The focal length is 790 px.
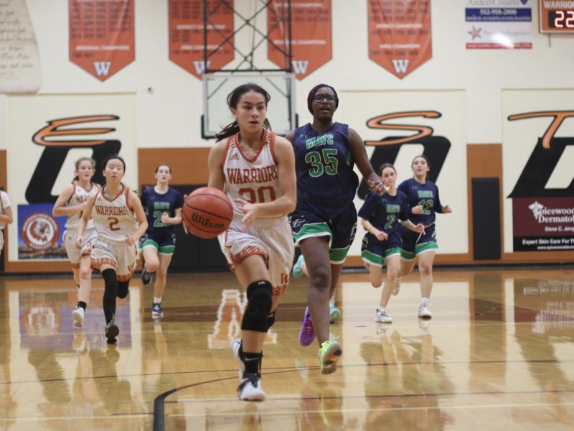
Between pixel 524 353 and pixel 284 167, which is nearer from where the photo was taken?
pixel 284 167

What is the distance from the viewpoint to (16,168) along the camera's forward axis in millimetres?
17015

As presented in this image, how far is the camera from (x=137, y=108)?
17.1 meters

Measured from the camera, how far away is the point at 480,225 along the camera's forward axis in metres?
17.6

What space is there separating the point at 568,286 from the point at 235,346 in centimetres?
914

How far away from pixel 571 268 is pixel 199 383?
45.1 ft

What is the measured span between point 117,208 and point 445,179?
37.2ft

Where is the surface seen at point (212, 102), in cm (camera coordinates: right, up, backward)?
(-138, 211, -1465)

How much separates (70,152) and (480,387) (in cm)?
1379

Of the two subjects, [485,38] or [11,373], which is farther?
[485,38]

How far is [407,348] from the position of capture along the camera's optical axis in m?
6.63

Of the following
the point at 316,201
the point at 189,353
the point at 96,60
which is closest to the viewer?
the point at 316,201

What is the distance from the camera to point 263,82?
1470cm

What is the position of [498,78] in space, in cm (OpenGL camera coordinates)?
(474, 307, -1771)

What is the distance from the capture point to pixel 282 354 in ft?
21.2

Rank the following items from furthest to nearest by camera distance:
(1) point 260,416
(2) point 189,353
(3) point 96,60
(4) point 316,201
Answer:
(3) point 96,60 > (2) point 189,353 > (4) point 316,201 > (1) point 260,416

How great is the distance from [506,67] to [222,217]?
587 inches

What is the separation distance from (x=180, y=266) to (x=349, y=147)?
1186cm

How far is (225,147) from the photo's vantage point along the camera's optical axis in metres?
4.62

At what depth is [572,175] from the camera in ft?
58.2

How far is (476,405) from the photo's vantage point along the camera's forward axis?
434 centimetres

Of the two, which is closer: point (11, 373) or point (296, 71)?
point (11, 373)

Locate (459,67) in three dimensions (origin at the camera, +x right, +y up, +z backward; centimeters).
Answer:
(386, 330, -1767)
